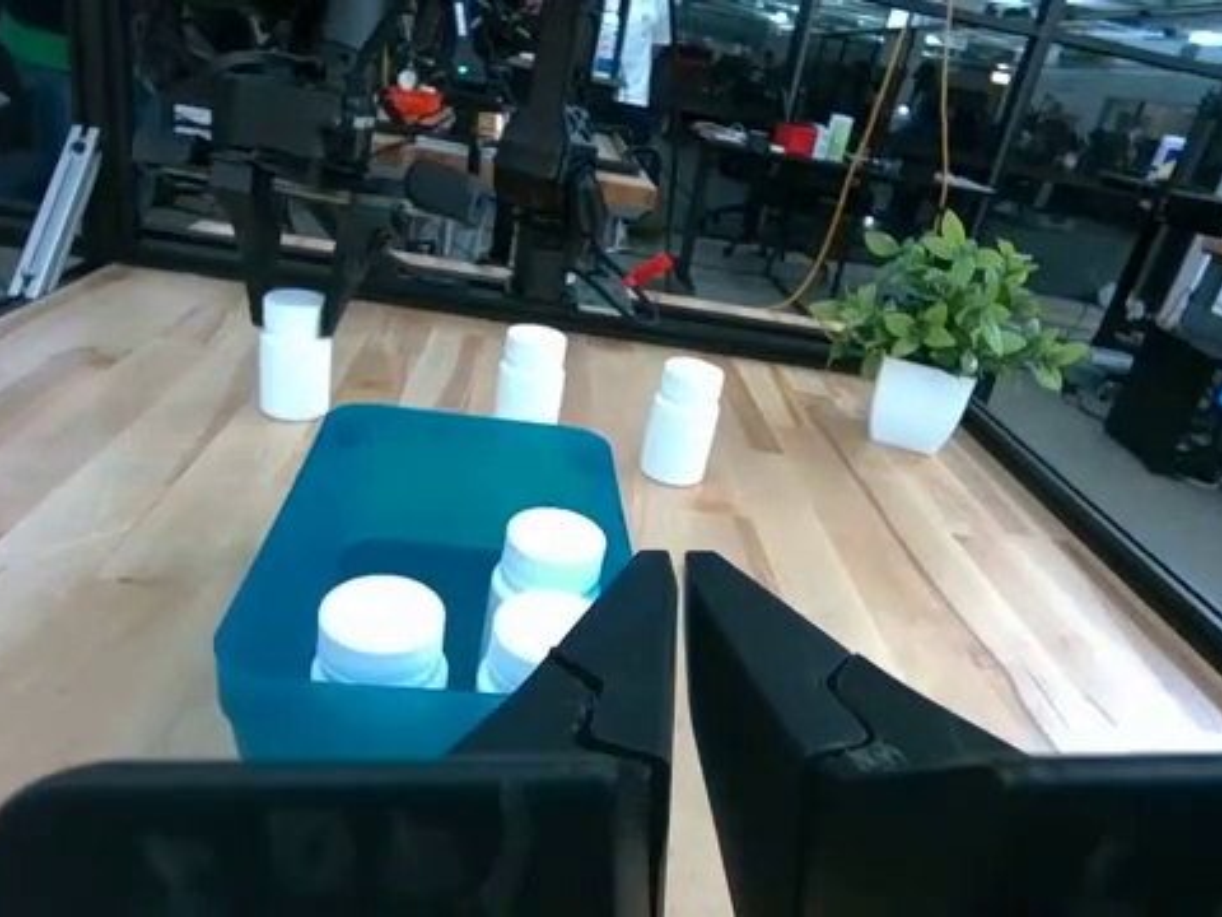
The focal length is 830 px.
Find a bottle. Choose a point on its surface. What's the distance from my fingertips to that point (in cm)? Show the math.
Where the fingertips would meet: at (697, 598), depth ~ 10.9 cm
Bottle: at (681, 429), depth ~ 48.5 cm
Forward = object depth - fingertip depth = 48.5 - 10.9 = 37.6 cm
Right of the fingertips ~ 2.7 cm
Down from the fingertips ~ -3.5 cm
Total distance = sqrt(forward**2 + right**2 + down**2) = sqrt(37.6**2 + 2.7**2 + (-3.5)**2) = 37.9 cm
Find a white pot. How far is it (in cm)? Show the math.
Location: (917, 403)
Edge pixels: (874, 397), (958, 418)
Size in pixels = sqrt((958 - 874)**2 + (418 - 397)**2) = 87 px
Physical size ~ 6.0 cm
Distance from the camera = focal length * physical size / size in pixels = 830 * 6.0 / 87 = 57.2 cm
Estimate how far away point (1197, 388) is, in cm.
300.7
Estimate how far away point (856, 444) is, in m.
0.611
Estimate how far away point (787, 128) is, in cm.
359.0
